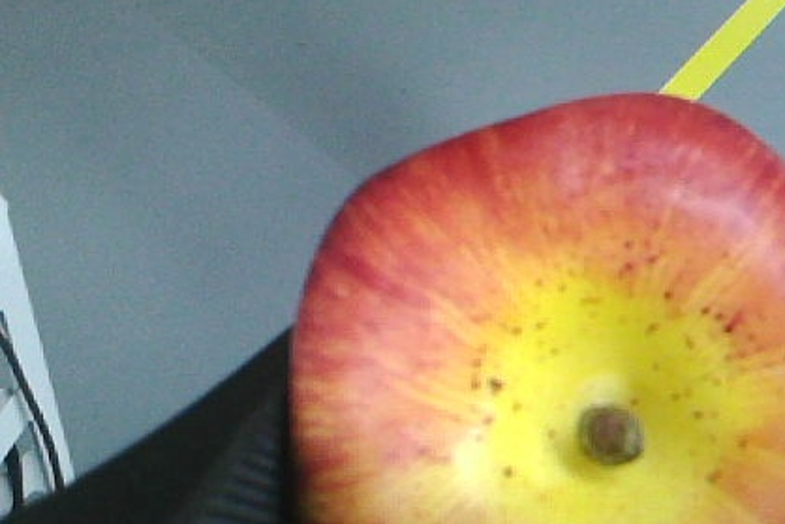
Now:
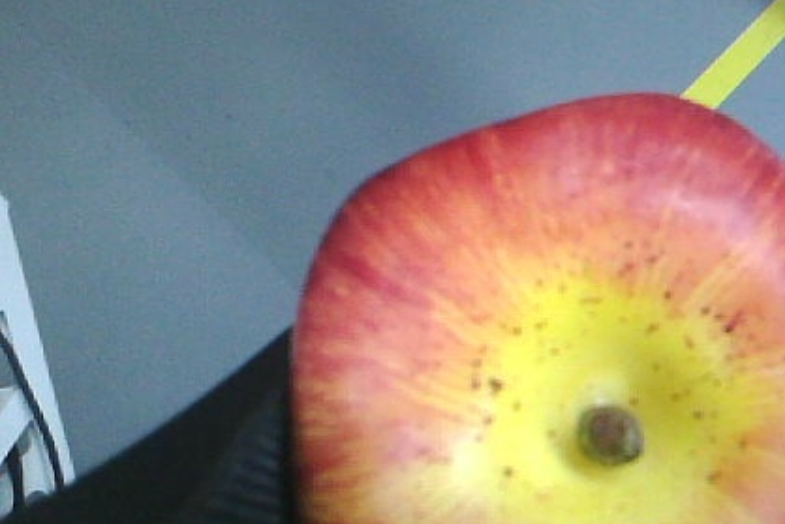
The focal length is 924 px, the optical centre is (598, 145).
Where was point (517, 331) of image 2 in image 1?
moved
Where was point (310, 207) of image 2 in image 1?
[387, 124]
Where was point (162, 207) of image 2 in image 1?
[244, 129]
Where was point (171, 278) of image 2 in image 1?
[258, 193]
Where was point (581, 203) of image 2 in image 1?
moved
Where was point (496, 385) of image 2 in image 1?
moved
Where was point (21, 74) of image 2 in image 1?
[94, 14]
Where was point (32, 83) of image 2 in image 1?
[106, 22]
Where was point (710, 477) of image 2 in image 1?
moved
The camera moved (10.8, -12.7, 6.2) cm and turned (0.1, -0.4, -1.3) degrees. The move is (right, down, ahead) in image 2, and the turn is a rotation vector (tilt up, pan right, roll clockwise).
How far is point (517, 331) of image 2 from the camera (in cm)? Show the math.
Same point in image 1: it moved, so can't triangulate
Estimated depth ≈ 9.8 cm
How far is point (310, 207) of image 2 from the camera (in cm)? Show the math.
Same point in image 1: (387, 124)
Lens distortion: small
With the camera's turn undone = (387, 124) rotated by (-0.1, 0.4, 1.3) degrees = (394, 121)
Disparity in y = 121 - 207 = -86 px
Pixels from centre = 121 - 145 = -24 px
Depth = (focal length * move down - pixels from centre * move ahead) / disparity = (924 * (-12.7) - (-24) * 6.2) / (-86) = (-11734.8 - (-148.8)) / (-86) = -11586 / (-86) = 134.7 cm
